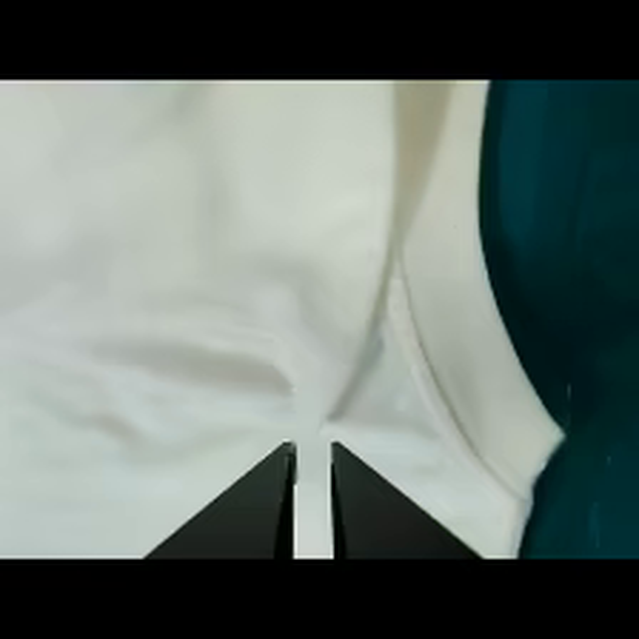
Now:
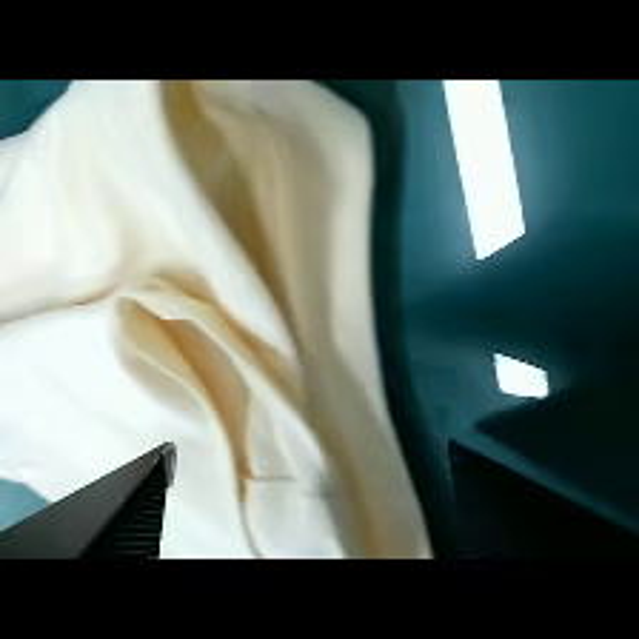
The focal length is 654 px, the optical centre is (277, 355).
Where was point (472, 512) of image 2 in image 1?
on the gripper
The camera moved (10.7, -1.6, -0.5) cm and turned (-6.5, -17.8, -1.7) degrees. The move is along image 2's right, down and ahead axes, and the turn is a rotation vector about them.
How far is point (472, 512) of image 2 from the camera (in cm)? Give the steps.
In image 1: it moves with the camera, so can't triangulate
Depth by eye ≈ 17.3 cm
